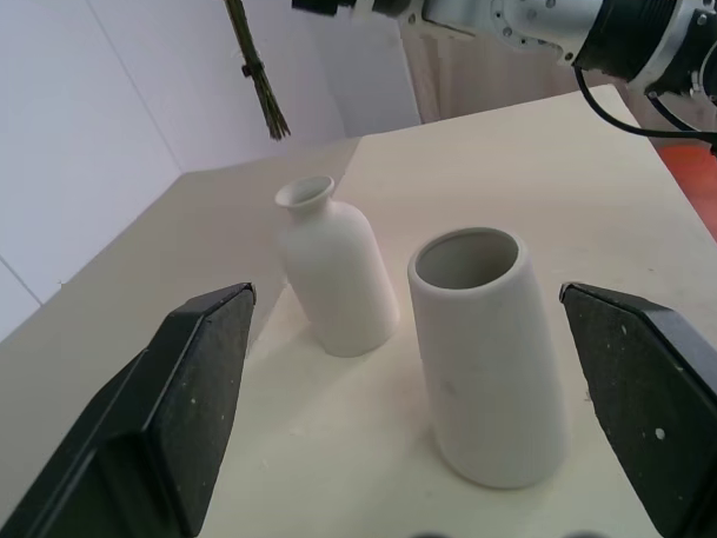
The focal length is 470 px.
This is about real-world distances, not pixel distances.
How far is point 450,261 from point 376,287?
0.13 meters

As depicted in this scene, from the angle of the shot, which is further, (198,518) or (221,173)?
(221,173)

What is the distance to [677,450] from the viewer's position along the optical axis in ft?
0.22

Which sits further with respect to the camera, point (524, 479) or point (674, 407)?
point (524, 479)

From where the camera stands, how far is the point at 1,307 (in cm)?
58.0

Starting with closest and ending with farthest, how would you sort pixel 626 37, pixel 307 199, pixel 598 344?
1. pixel 598 344
2. pixel 626 37
3. pixel 307 199

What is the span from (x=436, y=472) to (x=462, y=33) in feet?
0.89

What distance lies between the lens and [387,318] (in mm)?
379

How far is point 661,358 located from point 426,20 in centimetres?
27.3

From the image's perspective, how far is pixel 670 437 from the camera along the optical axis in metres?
0.07

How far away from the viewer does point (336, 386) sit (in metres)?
0.36

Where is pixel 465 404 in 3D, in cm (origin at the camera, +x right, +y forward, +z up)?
(5.3, 22.7, -6.7)

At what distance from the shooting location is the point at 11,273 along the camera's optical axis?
1.951 ft

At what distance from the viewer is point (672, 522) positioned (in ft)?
0.22

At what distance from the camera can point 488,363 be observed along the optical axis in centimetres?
21.1

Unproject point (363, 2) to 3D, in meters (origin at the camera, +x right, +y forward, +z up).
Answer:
(0.003, 0.272, 0.159)

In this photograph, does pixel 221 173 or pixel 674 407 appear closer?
pixel 674 407

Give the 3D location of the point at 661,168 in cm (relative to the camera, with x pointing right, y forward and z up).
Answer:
(30.6, 46.0, 10.1)

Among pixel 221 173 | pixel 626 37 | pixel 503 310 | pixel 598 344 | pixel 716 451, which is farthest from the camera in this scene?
pixel 221 173

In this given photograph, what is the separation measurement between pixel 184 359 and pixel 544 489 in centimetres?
25.2

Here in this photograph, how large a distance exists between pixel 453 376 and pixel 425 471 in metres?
0.09

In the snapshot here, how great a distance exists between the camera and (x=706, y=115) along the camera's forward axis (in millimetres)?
291

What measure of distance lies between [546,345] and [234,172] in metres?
0.73
